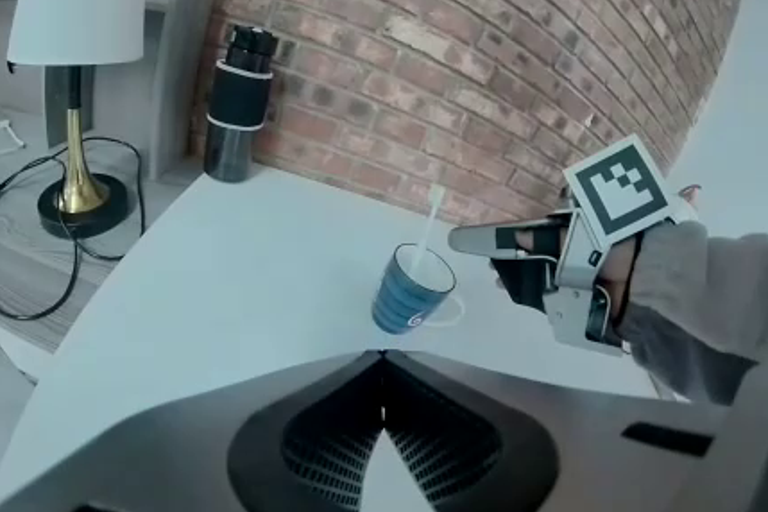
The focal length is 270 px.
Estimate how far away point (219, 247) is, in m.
0.32
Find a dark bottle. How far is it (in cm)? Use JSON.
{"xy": [235, 102], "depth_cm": 35.0}
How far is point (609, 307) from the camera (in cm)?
16.9
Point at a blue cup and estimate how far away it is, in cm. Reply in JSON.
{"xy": [410, 290], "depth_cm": 26.5}
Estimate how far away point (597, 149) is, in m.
0.61
